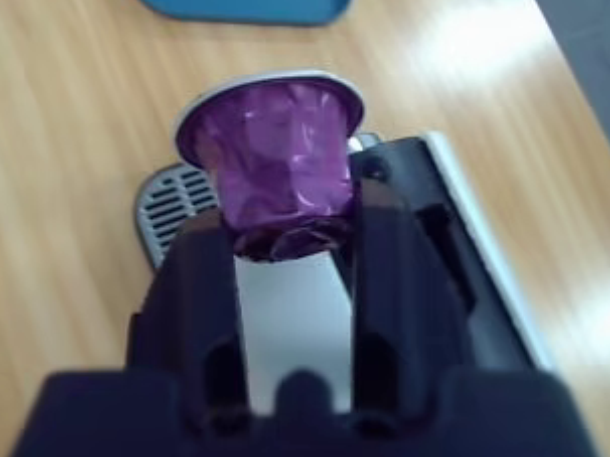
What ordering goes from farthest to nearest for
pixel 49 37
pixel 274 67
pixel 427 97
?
pixel 427 97
pixel 274 67
pixel 49 37

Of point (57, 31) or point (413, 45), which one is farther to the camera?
point (413, 45)

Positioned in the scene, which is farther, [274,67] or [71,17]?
[274,67]

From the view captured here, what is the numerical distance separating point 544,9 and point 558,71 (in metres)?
1.331

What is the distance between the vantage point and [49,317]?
34.0cm

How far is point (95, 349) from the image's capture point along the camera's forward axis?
13.53 inches

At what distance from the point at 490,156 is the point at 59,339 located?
0.344 metres

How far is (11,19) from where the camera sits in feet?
1.245

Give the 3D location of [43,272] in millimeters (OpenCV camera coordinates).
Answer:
(-152, 26, 345)

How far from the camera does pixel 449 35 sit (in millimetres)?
501

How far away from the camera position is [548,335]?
0.452 m

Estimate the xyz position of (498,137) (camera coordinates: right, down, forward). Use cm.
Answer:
(15.7, -7.4, 48.9)

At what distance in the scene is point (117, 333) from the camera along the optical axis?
350 millimetres

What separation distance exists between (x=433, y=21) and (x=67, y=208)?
12.96 inches

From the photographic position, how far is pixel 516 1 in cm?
53.9

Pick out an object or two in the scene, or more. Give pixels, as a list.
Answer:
- purple capsule (278,170)

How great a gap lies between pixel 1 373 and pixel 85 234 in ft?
0.295

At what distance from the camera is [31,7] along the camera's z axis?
38.6cm
